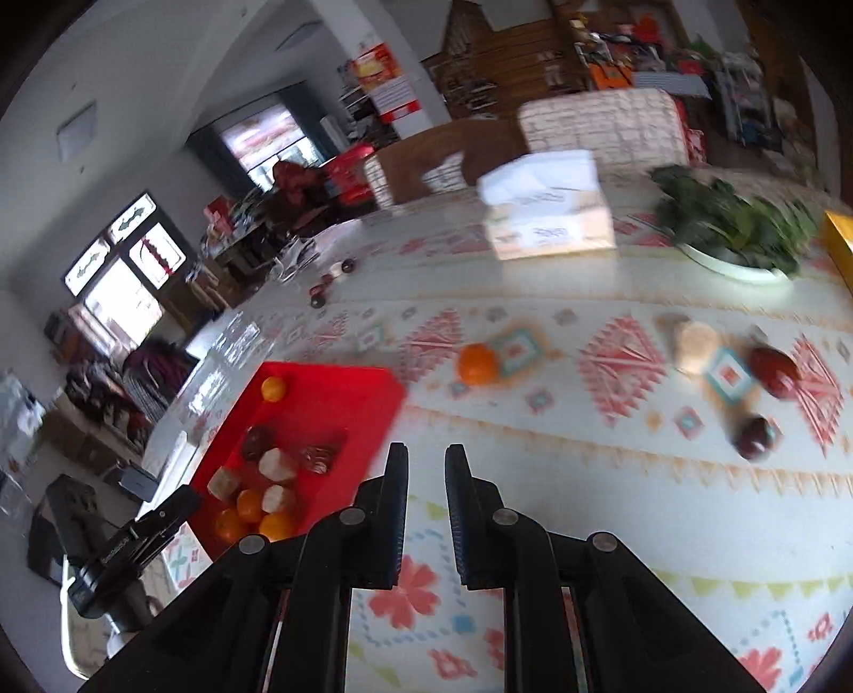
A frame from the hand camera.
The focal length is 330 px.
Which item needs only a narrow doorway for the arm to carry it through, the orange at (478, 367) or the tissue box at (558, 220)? the orange
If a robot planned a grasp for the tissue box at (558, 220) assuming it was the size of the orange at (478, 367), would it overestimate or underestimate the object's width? underestimate
